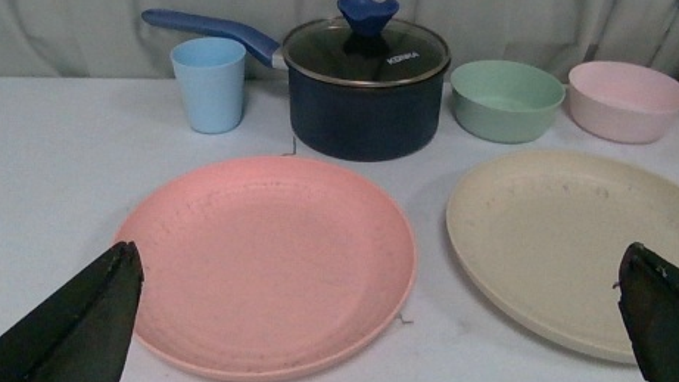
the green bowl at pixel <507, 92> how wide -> 0.109 m
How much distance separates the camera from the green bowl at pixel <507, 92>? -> 0.674 m
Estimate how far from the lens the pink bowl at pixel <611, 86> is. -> 0.678 m
